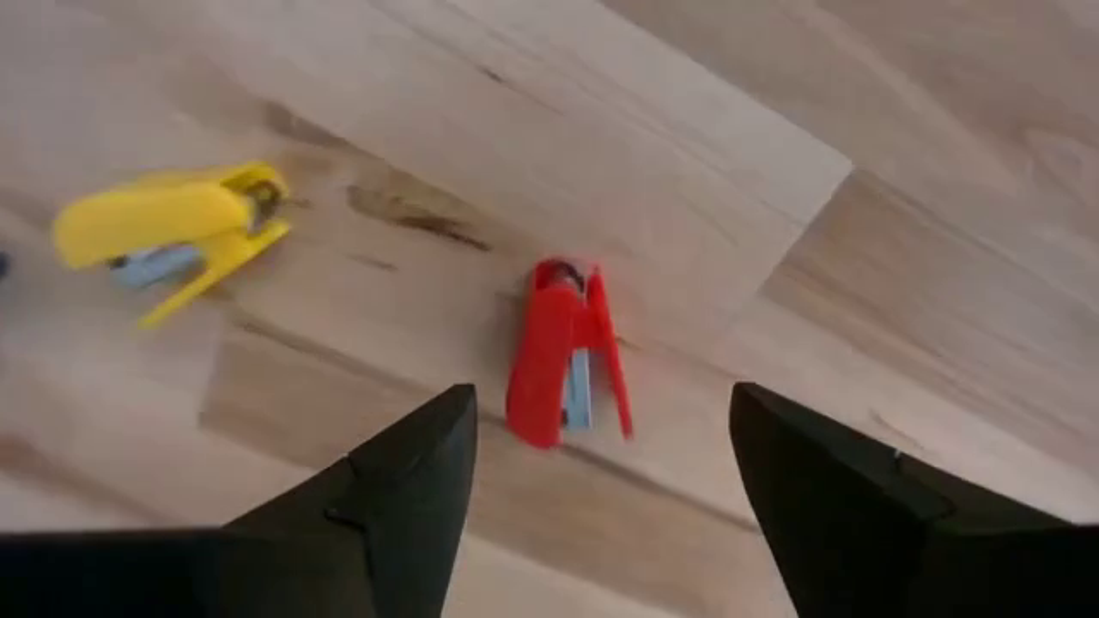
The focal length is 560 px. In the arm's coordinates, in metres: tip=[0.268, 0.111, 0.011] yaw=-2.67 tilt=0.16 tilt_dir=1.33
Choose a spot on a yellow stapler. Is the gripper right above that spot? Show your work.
Yellow stapler: at (163, 232)
Spot straight below the gripper: (616, 351)
Offset right in the picture ≈ -0.091 m
Offset up in the picture ≈ 0.029 m
Picture right, in the arm's axes = (cos(yaw), sin(yaw)) = (cos(-2.67), sin(-2.67)) = (-0.891, -0.454)
Picture up, in the arm's axes = (-sin(yaw), cos(yaw)) = (0.454, -0.891)
Move = offset right × picture right + offset up × picture up = -0.091 × (-0.891, -0.454) + 0.029 × (0.454, -0.891) = (0.094, 0.015) m
Goal = tip + move = (0.268, 0.111) + (0.094, 0.015) = (0.362, 0.126) m
Distance to move = √(0.094² + 0.015²) = 0.095 m
Lined up (within 0.02 m)? 0.095 ≥ 0.02, so no
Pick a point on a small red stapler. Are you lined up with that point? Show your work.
Small red stapler: at (567, 351)
Spot straight below the gripper: (616, 351)
Offset right in the picture ≈ -0.011 m
Offset up in the picture ≈ 0.003 m
Picture right, in the arm's axes = (cos(yaw), sin(yaw)) = (cos(-2.67), sin(-2.67)) = (-0.891, -0.454)
Picture up, in the arm's axes = (-sin(yaw), cos(yaw)) = (0.454, -0.891)
Move = offset right × picture right + offset up × picture up = -0.011 × (-0.891, -0.454) + 0.003 × (0.454, -0.891) = (0.011, 0.002) m
Goal = tip + move = (0.268, 0.111) + (0.011, 0.002) = (0.279, 0.113) m
Distance to move = √(0.011² + 0.002²) = 0.011 m
Lined up (within 0.02 m)? 0.011 < 0.02, so yes
